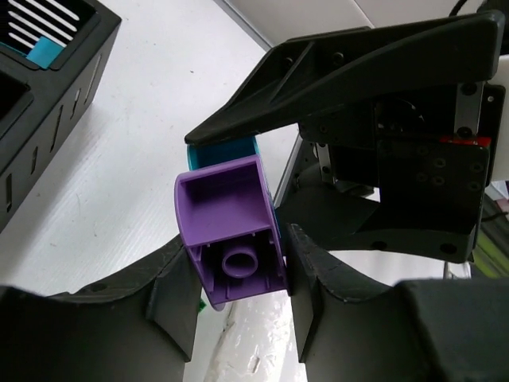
- the purple lego seen at <223, 203> how wide
[cm]
- roughly 3.3cm
- Longest side of the purple lego seen at <223, 203> — how long in cm?
- My estimate is 5.7cm.
- Please report the distance between the lens and the purple lego seen at <223, 203>. [cm]
- I'd estimate 12.2cm.
